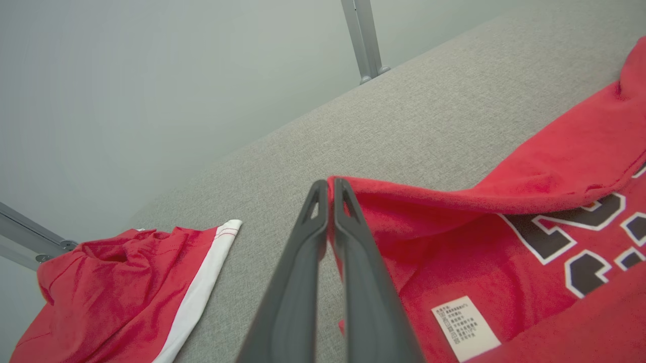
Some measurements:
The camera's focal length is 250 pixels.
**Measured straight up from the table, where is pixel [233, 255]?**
Its height is 0.0 inches.

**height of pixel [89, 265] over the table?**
Its height is 2.7 inches.

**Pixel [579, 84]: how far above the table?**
It's 0.0 inches up.

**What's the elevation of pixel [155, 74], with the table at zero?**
It's 4.8 inches up.

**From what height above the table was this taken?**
The camera is at 6.9 inches.

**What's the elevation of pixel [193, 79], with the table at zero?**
Its height is 3.0 inches.

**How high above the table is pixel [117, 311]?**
It's 1.2 inches up.

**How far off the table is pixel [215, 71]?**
Its height is 2.7 inches.

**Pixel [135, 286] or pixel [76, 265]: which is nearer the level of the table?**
It's pixel [135, 286].

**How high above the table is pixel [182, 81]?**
Its height is 3.3 inches.

